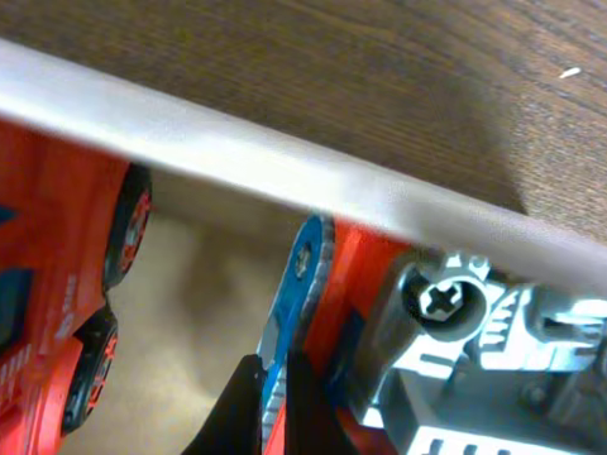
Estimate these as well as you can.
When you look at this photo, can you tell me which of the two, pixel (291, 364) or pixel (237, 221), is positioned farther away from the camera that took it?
pixel (237, 221)
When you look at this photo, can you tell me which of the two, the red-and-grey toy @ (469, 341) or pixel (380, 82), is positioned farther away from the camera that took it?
pixel (380, 82)
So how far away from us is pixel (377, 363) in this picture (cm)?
about 8 cm
